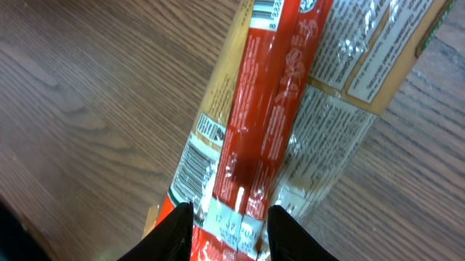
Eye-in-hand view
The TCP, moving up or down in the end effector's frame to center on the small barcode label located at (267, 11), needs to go 7.5 cm up.
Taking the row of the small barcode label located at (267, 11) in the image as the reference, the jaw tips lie below it.
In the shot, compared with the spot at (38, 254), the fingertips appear higher.
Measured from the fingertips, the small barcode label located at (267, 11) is 8.3 cm away.
